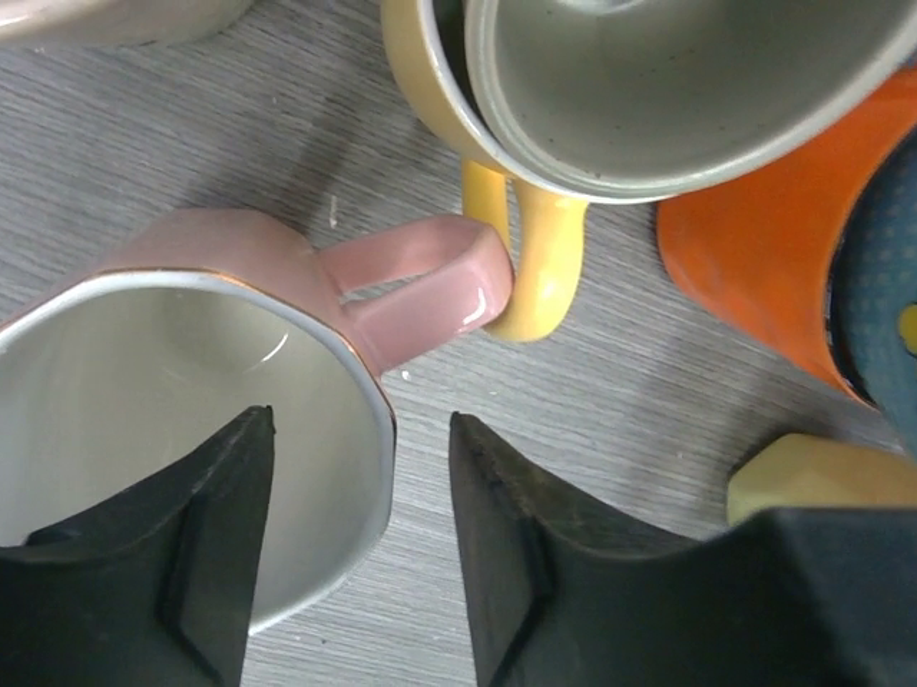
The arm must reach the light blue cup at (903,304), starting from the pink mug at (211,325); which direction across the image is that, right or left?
Right

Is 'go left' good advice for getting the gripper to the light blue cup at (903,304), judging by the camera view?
No

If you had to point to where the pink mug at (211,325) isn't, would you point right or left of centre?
Right

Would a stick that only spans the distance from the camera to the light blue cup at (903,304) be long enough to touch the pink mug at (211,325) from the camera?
No

